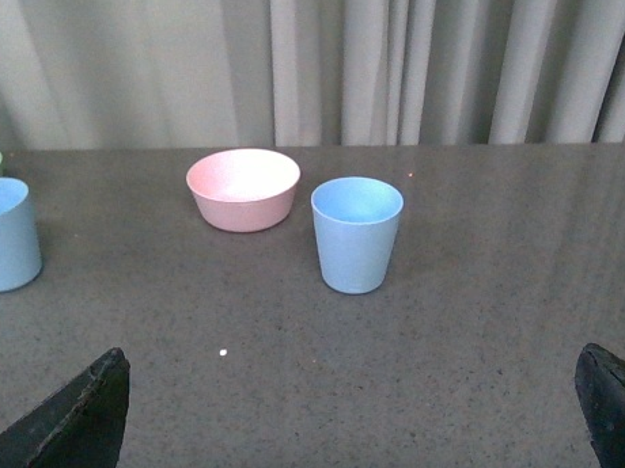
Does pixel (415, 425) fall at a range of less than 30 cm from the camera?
no

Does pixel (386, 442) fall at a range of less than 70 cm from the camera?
yes

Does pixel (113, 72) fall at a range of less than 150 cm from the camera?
yes

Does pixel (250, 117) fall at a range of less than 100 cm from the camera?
yes

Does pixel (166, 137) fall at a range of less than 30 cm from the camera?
no

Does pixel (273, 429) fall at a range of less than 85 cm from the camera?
yes

